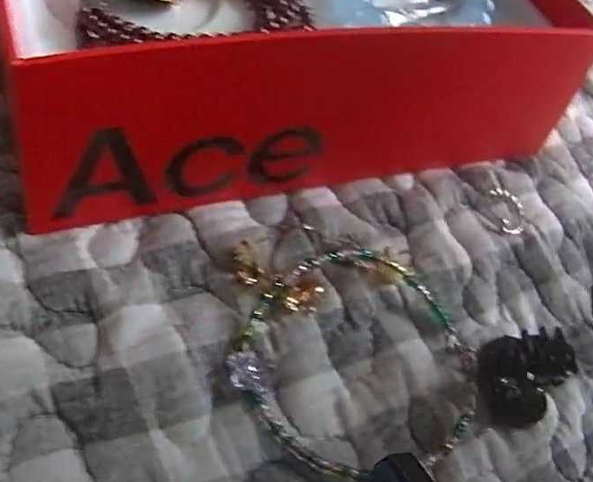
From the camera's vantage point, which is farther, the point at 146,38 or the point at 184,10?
the point at 184,10

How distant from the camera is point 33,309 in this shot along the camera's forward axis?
147 mm

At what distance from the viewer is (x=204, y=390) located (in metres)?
0.147

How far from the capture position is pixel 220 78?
0.143m

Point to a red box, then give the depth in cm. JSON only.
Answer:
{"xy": [293, 103], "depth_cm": 16.0}

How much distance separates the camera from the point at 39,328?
144mm

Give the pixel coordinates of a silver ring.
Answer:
[509,216]

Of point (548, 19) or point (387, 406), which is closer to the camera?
point (387, 406)

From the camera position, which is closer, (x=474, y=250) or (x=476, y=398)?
(x=476, y=398)

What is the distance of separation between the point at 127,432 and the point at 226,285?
47mm

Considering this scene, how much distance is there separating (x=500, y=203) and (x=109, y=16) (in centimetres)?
13.5

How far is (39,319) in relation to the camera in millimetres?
145

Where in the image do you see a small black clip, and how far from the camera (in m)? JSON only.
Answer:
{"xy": [524, 378], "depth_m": 0.156}

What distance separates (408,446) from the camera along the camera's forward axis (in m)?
0.152

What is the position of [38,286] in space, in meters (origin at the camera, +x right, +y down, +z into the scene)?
(-0.063, 0.011, 0.151)

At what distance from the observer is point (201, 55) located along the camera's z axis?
135 mm

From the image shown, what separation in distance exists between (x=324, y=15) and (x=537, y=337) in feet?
0.351

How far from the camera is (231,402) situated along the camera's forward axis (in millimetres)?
147

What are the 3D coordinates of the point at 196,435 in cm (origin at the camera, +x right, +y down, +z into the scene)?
(-2.1, 4.3, 13.9)

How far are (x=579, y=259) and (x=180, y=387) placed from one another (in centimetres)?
14.1
